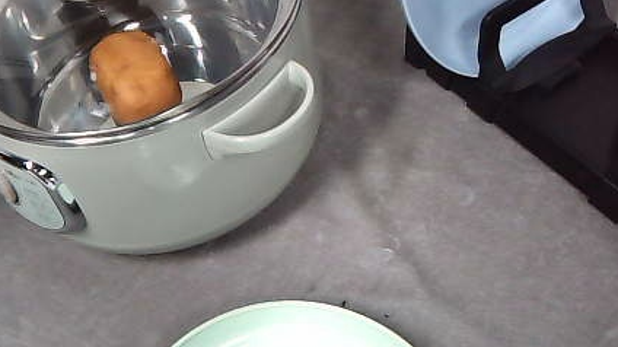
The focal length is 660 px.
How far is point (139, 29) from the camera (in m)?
0.510
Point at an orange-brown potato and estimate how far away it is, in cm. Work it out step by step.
Location: (137, 73)
Edges: (100, 91), (166, 58)
Apparent size = √((166 - 100)² + (91 - 58)²) = 74 px
True size ≈ 5.0 cm
Distance = focal length × true size / apparent size = 660 × 5.0 / 74 = 44.6 cm
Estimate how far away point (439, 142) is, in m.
0.484
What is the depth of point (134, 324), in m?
0.453
